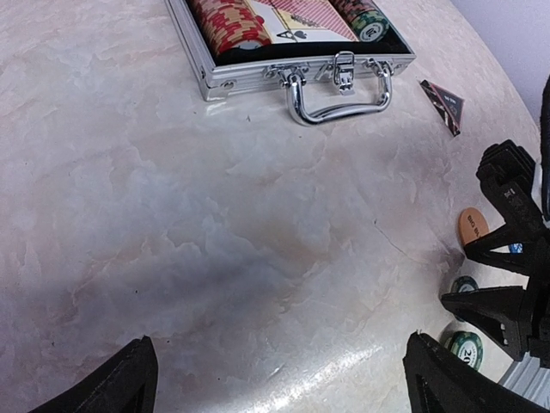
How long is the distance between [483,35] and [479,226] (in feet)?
1.667

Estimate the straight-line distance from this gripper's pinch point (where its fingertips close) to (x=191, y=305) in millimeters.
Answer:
76

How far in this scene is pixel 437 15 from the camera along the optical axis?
0.395 m

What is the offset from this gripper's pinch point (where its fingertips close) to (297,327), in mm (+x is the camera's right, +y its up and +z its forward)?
(12, -20, 74)

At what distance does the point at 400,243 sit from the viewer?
21.0cm

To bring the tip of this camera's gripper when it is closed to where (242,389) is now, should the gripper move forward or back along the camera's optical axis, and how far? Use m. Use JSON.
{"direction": "forward", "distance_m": 0.053}

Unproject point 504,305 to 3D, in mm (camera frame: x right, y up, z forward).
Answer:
(137, -58, 139)

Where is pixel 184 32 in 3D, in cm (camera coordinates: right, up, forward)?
(-6.8, 12.9, 19.3)

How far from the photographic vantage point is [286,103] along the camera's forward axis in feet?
0.710

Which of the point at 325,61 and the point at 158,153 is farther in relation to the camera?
the point at 325,61

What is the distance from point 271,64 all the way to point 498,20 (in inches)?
23.84

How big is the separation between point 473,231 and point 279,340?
0.203 m

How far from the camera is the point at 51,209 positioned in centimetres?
14.3

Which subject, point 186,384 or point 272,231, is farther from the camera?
point 272,231

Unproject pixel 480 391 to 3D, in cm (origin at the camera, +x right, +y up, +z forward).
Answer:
(4.9, -4.4, 5.2)

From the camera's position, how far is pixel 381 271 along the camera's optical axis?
0.649 feet

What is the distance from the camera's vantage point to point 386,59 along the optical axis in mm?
229

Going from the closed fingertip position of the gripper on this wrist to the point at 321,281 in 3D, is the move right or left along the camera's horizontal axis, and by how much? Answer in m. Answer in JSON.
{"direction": "right", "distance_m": 0.027}

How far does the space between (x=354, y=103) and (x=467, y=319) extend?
0.630 feet

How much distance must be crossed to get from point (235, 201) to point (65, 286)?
111mm

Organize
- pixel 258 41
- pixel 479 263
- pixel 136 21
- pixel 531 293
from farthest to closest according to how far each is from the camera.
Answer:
pixel 479 263
pixel 136 21
pixel 258 41
pixel 531 293

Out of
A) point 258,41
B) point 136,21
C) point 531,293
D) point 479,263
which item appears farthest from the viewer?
point 479,263

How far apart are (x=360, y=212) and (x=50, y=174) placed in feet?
0.675

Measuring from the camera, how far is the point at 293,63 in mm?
191

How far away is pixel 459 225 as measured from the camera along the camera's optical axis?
23.7cm

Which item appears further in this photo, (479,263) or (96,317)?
(479,263)

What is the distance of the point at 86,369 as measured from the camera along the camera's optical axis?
124 mm
